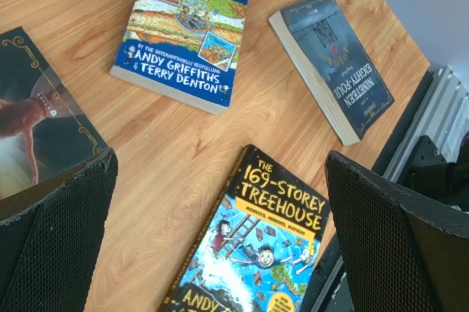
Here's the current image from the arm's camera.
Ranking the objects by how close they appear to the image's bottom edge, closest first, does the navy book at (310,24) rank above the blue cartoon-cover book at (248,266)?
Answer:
no
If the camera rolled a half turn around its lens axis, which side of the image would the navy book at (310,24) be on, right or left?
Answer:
left
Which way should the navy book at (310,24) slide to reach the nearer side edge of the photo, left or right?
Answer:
right
